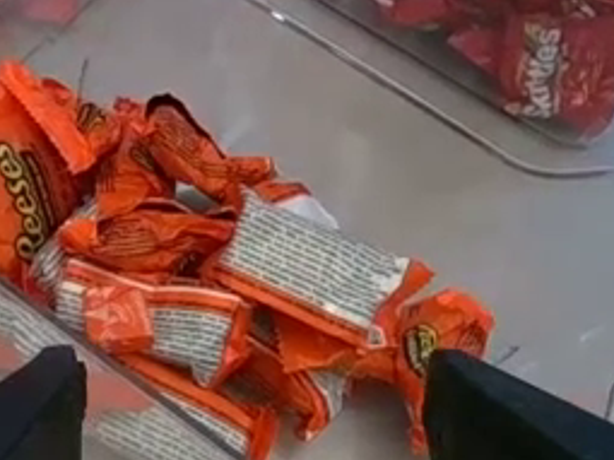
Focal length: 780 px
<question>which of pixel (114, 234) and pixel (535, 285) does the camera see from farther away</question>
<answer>Pixel (535, 285).</answer>
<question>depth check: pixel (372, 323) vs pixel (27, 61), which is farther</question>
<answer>Pixel (27, 61).</answer>
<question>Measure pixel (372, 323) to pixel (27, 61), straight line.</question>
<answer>20.4 centimeters.</answer>
